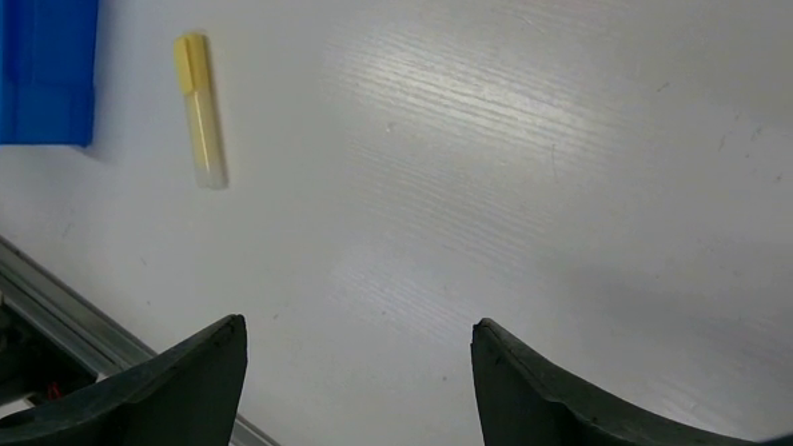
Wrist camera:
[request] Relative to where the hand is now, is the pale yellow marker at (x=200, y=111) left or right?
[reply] left
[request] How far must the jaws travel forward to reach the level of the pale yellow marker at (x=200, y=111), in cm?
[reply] 26.6 cm
